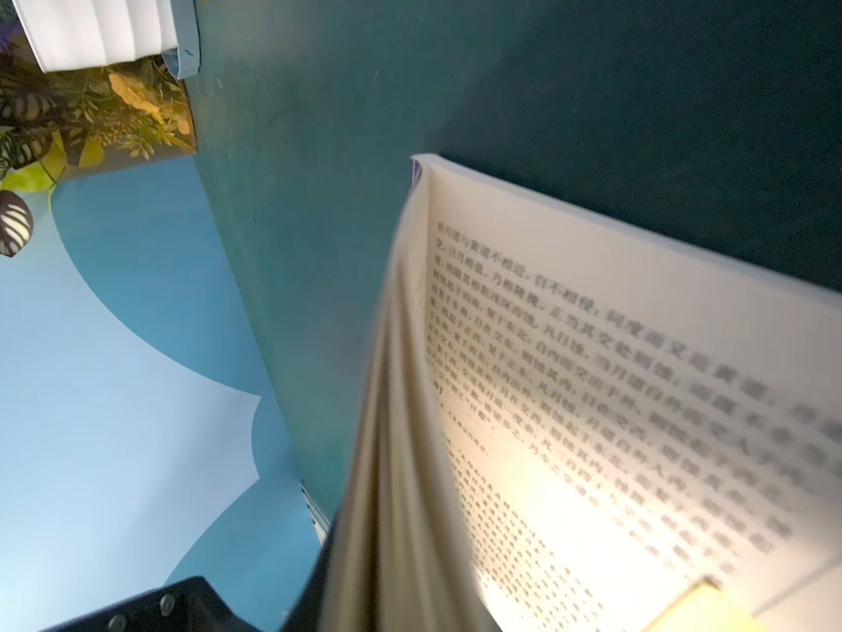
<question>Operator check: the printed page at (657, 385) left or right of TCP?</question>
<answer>Right.</answer>
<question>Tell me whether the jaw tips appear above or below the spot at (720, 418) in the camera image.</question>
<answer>Below.</answer>
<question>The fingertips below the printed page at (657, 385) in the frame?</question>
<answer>Yes.</answer>
